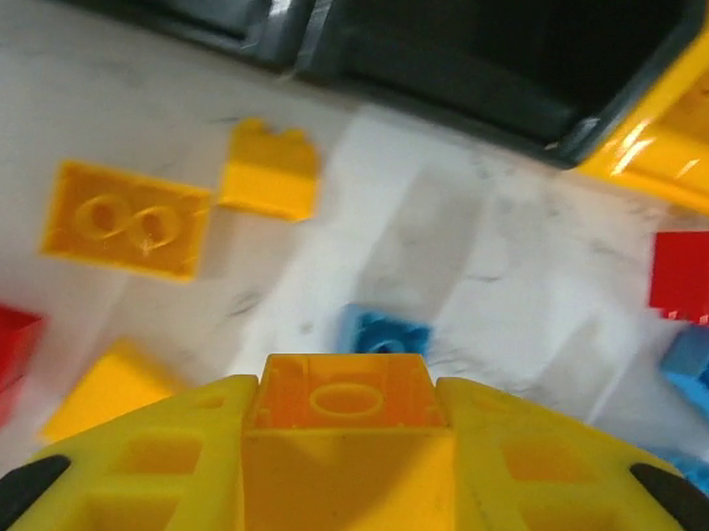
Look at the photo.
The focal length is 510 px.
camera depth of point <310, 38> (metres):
0.16
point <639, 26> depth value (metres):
0.18
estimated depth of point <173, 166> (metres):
0.19
